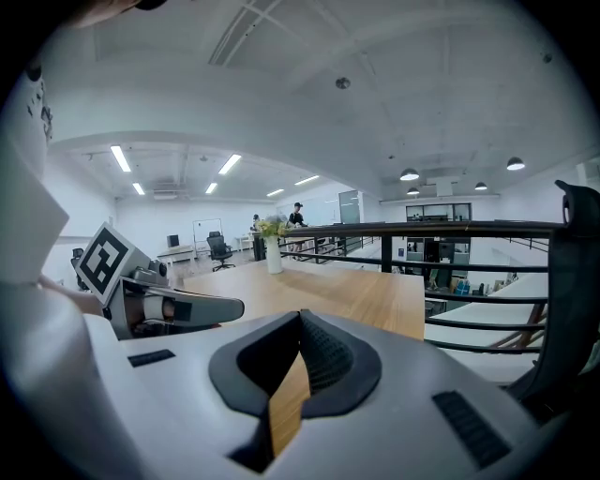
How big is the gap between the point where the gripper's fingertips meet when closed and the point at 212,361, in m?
0.071

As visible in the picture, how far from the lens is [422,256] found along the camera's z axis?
5.047 meters

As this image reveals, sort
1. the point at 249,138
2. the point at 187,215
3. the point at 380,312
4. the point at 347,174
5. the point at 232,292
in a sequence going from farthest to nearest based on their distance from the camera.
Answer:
1. the point at 187,215
2. the point at 347,174
3. the point at 249,138
4. the point at 232,292
5. the point at 380,312

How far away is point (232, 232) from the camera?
5736 millimetres

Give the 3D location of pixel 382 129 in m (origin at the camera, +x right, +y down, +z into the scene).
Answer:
(1.925, -2.615, 2.536)

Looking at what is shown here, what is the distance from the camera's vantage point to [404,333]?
27.1 cm

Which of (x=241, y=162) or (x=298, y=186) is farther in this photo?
(x=298, y=186)

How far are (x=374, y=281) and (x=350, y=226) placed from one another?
0.423 m

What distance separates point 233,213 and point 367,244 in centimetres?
569.8

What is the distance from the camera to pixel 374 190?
4957 mm

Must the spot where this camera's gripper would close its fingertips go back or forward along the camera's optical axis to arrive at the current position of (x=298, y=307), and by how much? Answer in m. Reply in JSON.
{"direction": "forward", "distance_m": 0.361}

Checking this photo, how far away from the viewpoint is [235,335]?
6.6 cm

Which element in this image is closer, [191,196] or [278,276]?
[278,276]

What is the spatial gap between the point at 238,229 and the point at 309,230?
5513 millimetres

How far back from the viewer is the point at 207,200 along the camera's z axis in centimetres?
519.4

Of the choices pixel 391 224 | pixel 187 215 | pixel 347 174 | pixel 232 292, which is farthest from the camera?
pixel 187 215

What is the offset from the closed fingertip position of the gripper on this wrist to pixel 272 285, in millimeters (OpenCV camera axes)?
(-136, 169, 578)

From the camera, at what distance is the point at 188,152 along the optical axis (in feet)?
9.713

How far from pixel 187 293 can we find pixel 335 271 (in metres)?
0.776

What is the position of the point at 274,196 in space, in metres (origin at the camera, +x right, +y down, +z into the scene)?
(-1.187, -2.001, 6.097)

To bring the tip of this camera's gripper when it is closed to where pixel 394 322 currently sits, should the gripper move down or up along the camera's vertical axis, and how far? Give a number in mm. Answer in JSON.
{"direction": "down", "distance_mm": 173}

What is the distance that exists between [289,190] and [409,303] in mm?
6081

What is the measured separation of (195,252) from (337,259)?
5836 mm

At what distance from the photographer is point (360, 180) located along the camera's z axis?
3.981 m

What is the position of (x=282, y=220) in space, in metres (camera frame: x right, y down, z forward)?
(-0.111, -0.125, 0.856)

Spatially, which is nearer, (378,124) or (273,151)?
(273,151)

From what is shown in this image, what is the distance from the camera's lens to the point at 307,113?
2.103m
